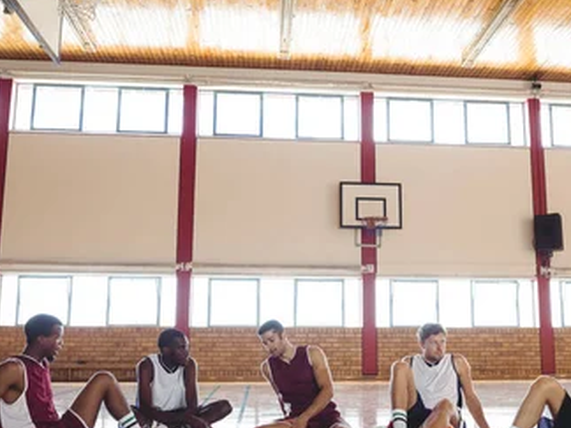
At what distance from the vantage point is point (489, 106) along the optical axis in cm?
1328

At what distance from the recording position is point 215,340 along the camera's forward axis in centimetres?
1208

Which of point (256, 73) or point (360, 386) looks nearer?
point (360, 386)

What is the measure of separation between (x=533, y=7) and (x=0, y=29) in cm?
928

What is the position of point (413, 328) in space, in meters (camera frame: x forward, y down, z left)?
(12.27, 2.40, -2.68)

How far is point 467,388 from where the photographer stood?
12.2 ft

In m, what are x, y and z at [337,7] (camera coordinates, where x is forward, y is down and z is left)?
(10.27, -3.43, -0.89)

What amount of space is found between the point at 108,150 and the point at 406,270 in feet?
21.6

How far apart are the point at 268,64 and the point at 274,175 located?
89.2 inches

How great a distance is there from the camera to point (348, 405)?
6.80 m

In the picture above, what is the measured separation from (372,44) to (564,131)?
16.4 feet

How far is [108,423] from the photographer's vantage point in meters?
5.45

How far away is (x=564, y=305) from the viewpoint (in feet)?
40.9

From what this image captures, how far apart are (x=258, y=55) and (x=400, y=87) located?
3.06m

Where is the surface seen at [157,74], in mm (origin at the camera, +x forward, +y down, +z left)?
(12680, -2822, 2590)

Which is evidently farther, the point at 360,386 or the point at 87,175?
the point at 87,175

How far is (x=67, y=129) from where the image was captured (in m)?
12.8

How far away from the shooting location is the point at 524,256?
12.3m

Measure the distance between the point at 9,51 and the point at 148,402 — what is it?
415 inches

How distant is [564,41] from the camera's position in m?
11.2
